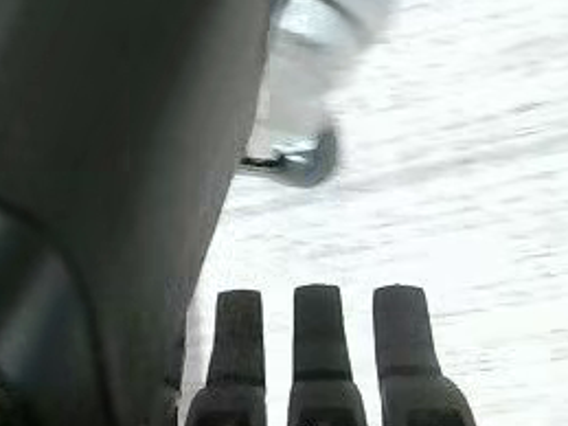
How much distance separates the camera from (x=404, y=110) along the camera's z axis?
0.65 meters

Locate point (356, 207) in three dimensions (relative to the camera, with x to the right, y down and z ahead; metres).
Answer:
(0.069, -0.005, 0.650)

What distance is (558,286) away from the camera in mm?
631

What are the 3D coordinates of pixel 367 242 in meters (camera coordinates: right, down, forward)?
(0.079, 0.029, 0.647)

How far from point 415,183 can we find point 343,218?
7.4 centimetres

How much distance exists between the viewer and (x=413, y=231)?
2.115 feet

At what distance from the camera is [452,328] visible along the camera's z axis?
63.7cm

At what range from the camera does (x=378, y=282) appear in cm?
64.4

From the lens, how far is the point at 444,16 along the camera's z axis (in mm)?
655

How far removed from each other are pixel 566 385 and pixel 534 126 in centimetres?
23.9

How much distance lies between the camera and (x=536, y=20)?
0.65 meters

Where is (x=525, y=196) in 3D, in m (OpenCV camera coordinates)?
(0.219, -0.013, 0.638)

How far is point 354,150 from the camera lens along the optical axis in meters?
0.65

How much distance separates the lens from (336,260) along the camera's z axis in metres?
0.65
